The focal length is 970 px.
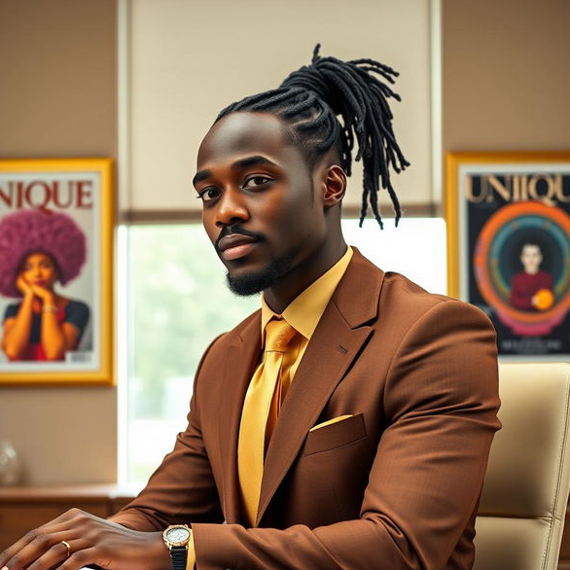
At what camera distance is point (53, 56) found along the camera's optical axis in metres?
4.68

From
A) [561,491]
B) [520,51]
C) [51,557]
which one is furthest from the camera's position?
[520,51]

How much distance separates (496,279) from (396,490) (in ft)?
10.5

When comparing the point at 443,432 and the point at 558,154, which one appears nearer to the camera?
the point at 443,432

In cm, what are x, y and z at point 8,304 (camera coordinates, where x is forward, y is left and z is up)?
(458, 131, -9)

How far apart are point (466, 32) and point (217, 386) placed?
3187 mm

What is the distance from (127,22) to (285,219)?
342 cm

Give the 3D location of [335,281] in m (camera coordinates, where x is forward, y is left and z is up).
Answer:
(1.81, -0.09, 0.01)

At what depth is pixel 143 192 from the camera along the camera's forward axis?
186 inches

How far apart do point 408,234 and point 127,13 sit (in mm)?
1759

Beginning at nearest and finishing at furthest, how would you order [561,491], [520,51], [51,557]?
[51,557] < [561,491] < [520,51]

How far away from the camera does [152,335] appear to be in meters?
4.79

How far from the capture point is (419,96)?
4.74 m

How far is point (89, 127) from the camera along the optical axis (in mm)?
4611

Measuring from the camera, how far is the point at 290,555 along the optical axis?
4.48ft

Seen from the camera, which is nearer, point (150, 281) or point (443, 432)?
point (443, 432)

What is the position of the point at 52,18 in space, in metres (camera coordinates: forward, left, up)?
(4.68, 1.12, 1.28)

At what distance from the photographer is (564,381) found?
1831mm

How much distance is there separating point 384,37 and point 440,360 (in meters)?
3.45

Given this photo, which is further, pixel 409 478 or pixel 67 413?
pixel 67 413

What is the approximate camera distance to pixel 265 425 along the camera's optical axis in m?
1.72

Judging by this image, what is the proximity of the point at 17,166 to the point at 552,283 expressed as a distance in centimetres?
257

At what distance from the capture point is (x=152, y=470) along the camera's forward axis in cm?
463
